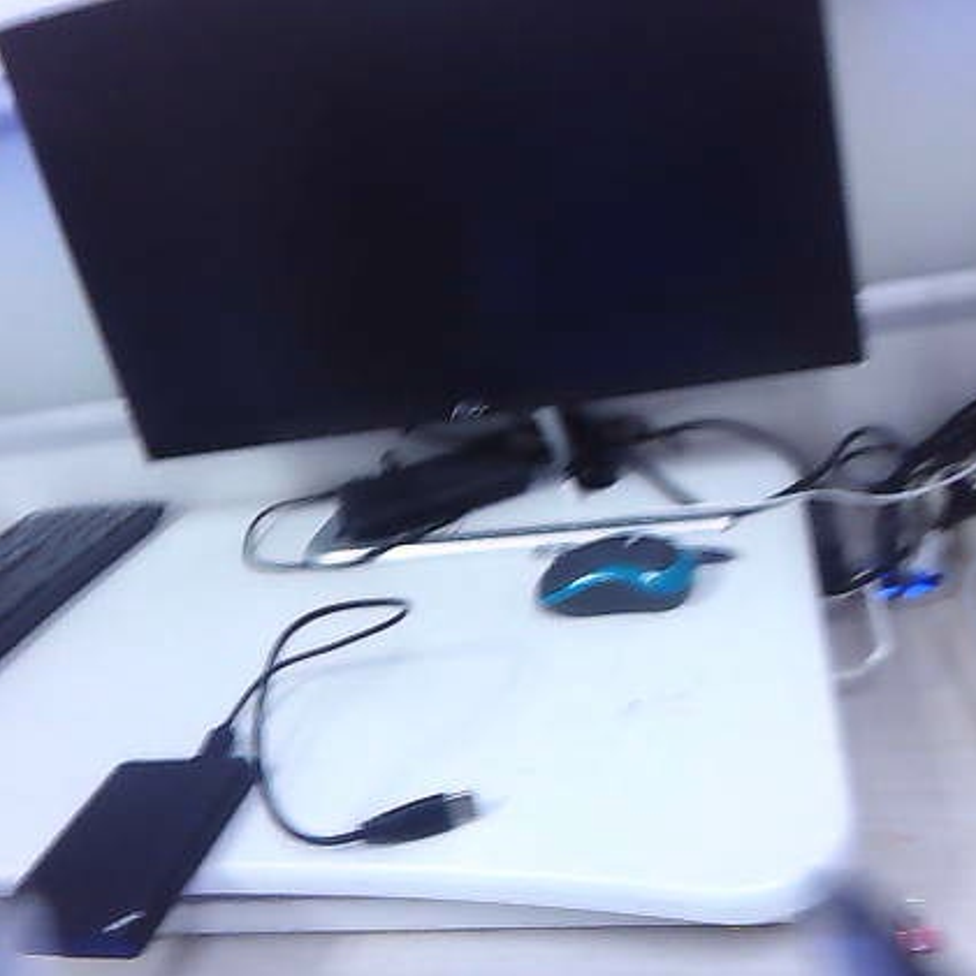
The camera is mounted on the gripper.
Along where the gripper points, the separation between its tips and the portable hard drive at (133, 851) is 259 mm.
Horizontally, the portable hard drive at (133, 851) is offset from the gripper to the left.
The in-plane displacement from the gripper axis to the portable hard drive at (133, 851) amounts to 179 mm to the left and 320 mm down.
